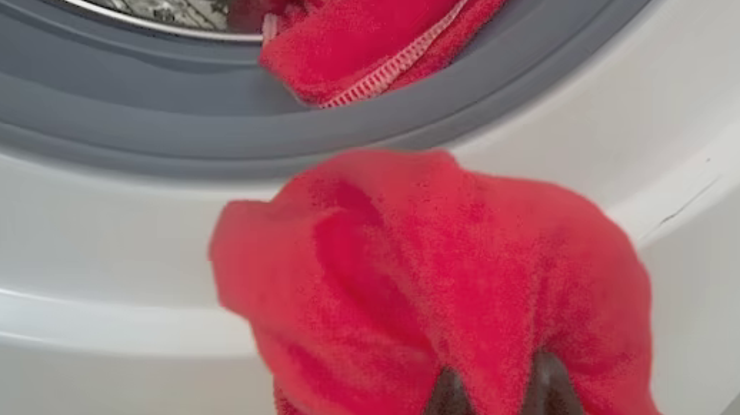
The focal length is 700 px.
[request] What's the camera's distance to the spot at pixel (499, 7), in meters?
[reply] I'd estimate 0.25 meters.
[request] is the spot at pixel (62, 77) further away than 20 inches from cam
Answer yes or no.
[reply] no
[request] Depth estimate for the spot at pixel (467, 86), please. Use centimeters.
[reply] The depth is 24 centimeters.
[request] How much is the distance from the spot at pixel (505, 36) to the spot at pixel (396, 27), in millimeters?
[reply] Straight line: 41 millimeters.
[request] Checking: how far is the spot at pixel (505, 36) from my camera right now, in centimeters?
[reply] Maybe 23 centimeters.
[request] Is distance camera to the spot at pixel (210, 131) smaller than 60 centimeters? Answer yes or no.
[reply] yes
